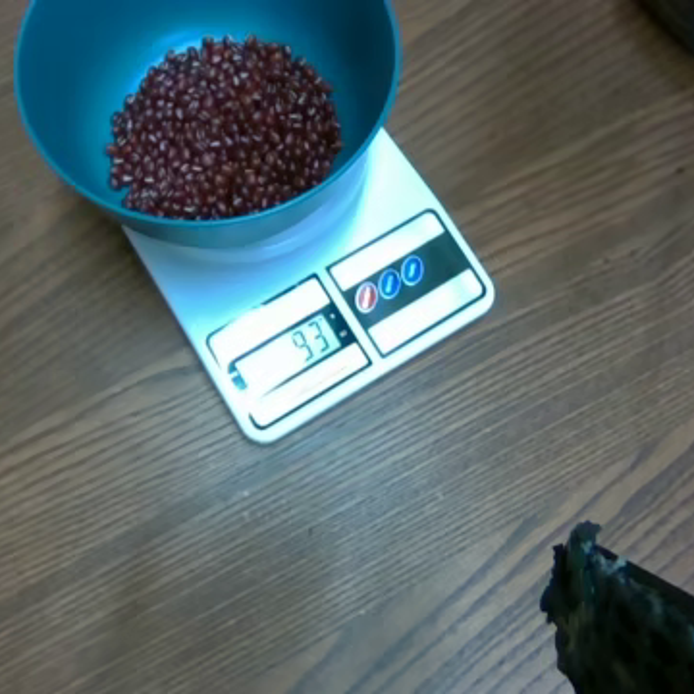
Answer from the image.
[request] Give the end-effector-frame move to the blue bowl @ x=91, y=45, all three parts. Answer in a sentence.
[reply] In the end effector's own frame, reaching the blue bowl @ x=91, y=45 takes a move of 8.6 centimeters left, 7.2 centimeters up and 27.5 centimeters forward.
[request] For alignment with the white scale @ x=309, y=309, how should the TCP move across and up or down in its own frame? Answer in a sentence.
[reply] To center the white scale @ x=309, y=309 on the tool axis, the gripper moves 2.4 centimeters right and 5.2 centimeters down.
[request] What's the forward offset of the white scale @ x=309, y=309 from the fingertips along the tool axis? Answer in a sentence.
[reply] Depth-wise, along the approach, the white scale @ x=309, y=309 lies in front of the fingers by 23.0 centimeters.
